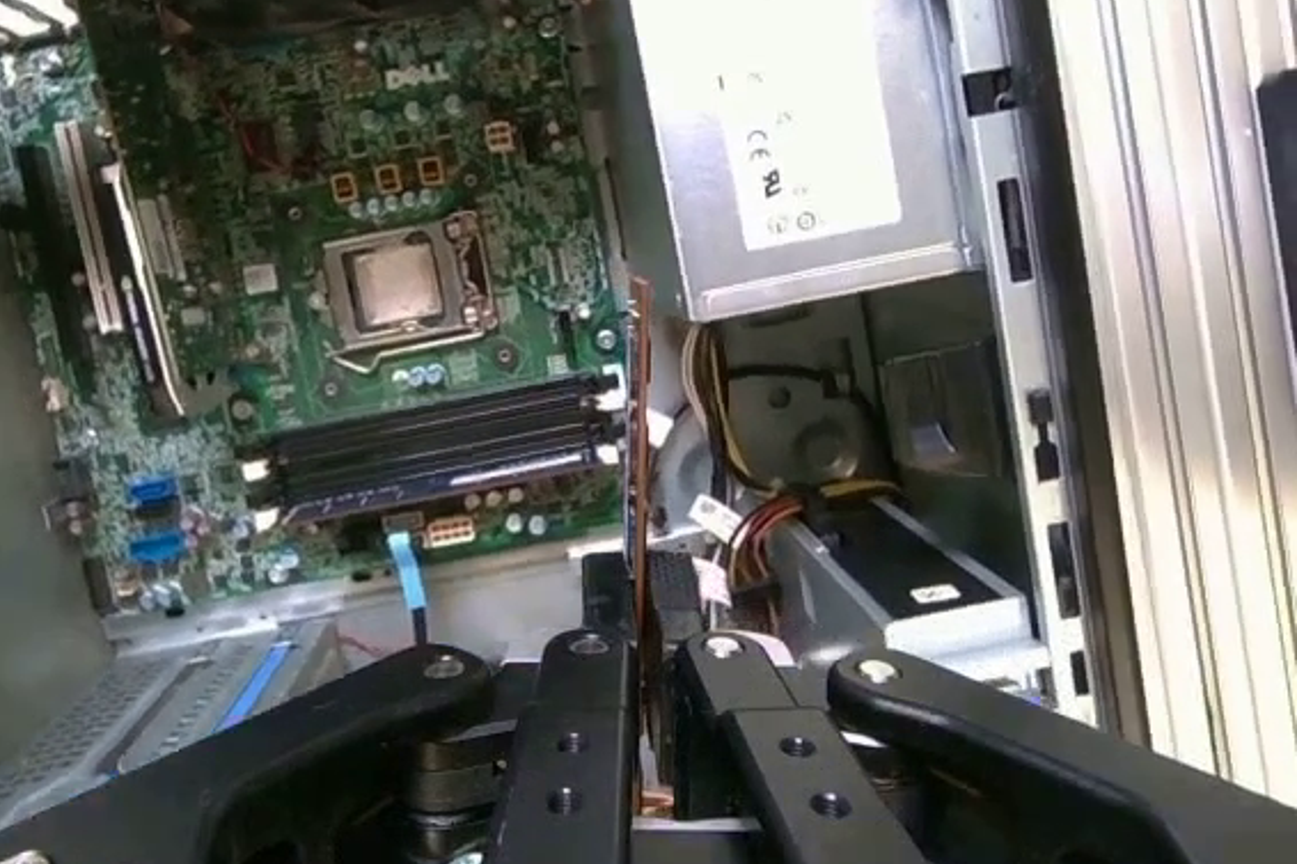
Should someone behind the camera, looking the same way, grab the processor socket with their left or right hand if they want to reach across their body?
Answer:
right
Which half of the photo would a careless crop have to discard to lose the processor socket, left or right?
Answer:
left
